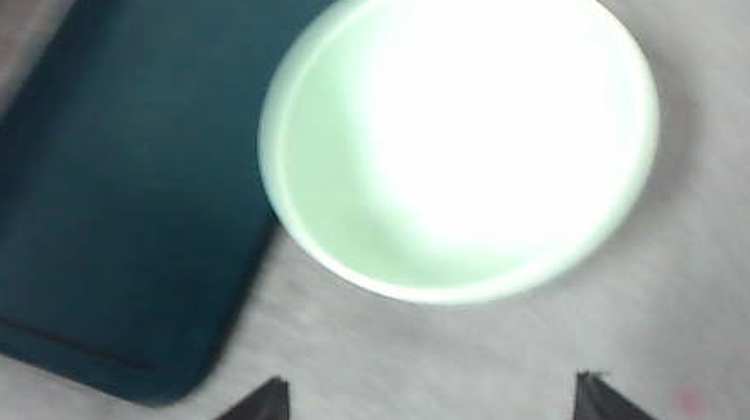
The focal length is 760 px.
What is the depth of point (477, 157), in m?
0.325
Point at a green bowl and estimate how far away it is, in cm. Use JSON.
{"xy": [460, 118], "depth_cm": 33.4}
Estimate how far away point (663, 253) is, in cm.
29.2
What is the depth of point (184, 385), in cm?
29.8
